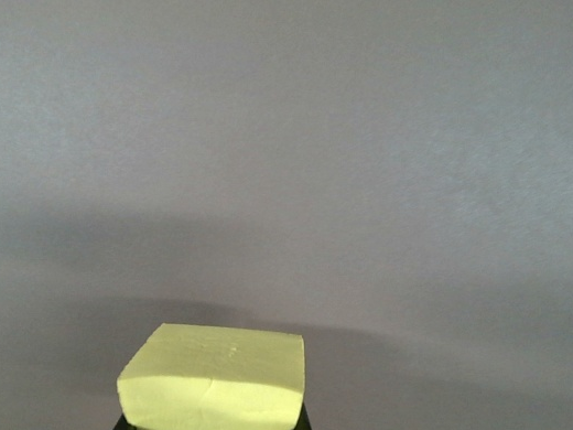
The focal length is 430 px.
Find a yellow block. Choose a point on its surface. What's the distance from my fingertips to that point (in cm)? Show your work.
Where the fingertips would meet: at (215, 421), depth ≈ 16.4 cm
Yellow block: at (211, 396), depth ≈ 13.0 cm
Forward = object depth − fingertip depth = 13.0 − 16.4 = -3.4 cm
Right of the fingertips ≈ 0.1 cm
Down from the fingertips ≈ -2.0 cm
Straight-line distance = √(forward² + right² + down²) = √((-3.4)² + 0.1² + (-2.0)²) = 3.9 cm
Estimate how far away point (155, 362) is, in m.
0.144
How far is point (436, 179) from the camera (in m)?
0.235
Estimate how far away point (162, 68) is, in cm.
24.6
